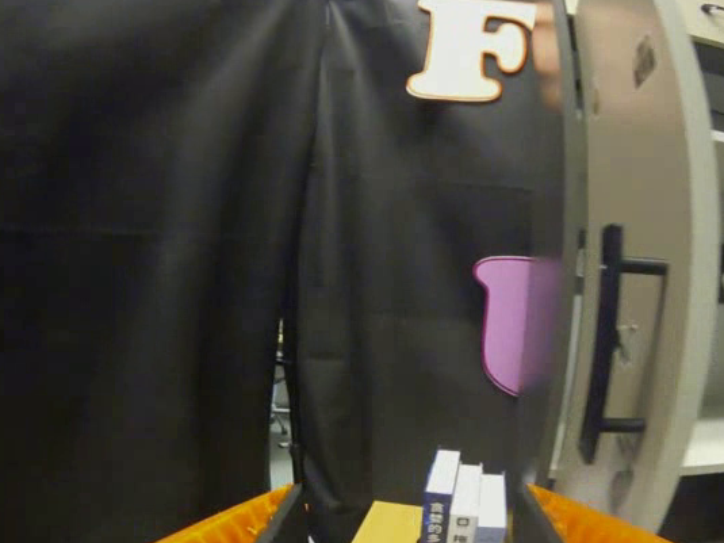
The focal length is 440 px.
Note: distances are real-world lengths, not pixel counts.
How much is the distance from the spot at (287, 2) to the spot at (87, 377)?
Roughly 73 centimetres.
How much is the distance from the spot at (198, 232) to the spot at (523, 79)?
Roughly 64 centimetres.
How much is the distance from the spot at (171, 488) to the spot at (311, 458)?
Roughly 40 centimetres.
